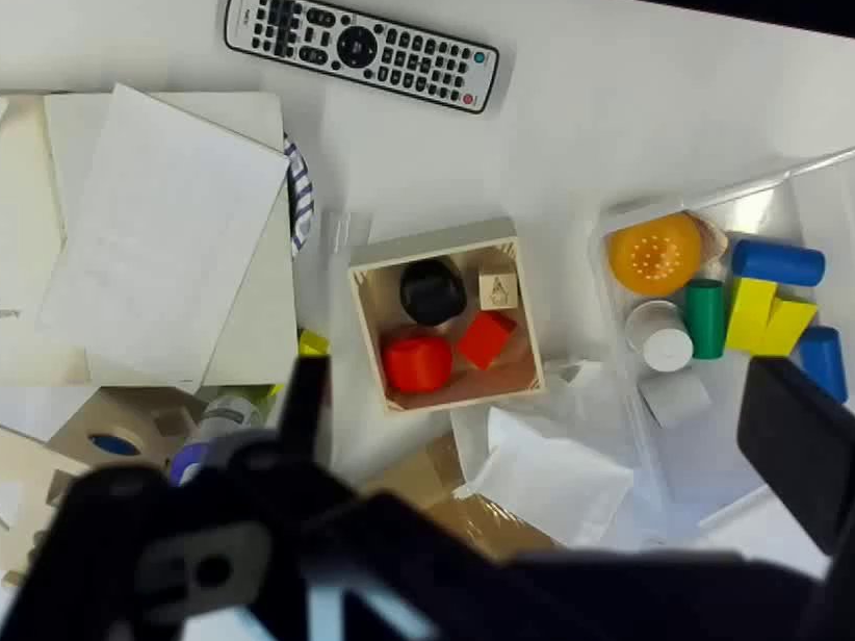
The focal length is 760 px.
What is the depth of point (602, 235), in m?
0.610
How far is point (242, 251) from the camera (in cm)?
61.0
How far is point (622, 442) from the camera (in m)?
0.671
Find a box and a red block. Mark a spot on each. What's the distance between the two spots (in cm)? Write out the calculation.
Box: at (478, 245), depth ≈ 58.8 cm
Red block: at (483, 343), depth ≈ 63.0 cm
Gap across the image ≈ 7.9 cm
Depth gap = 63.0 - 58.8 = 4.2 cm
Total distance = sqrt(gap across the image^2 + depth gap^2) = sqrt(7.9^2 + 4.2^2) = 8.9 cm
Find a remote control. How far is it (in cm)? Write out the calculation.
Pixel: (348, 44)
Edges: (227, 11), (493, 83)
Apparent size = sqrt((493 - 227)^2 + (83 - 11)^2) = 276 px
Real size ≈ 20.5 cm
Depth = focal length * real size / apparent size = 760 * 20.5 / 276 = 56.4 cm
